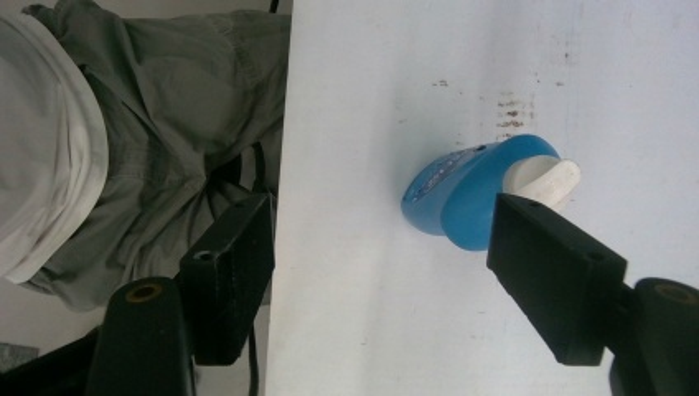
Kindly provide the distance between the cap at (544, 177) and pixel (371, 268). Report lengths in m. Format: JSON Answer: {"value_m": 0.226}
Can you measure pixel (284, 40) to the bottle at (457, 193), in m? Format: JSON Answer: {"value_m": 0.354}
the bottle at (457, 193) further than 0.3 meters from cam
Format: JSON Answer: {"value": false}
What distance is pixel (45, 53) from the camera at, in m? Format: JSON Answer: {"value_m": 0.403}
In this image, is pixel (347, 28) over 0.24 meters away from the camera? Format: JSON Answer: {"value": true}
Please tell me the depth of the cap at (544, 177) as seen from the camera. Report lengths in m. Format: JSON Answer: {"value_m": 0.178}
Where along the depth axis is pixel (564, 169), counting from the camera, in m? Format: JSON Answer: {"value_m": 0.175}
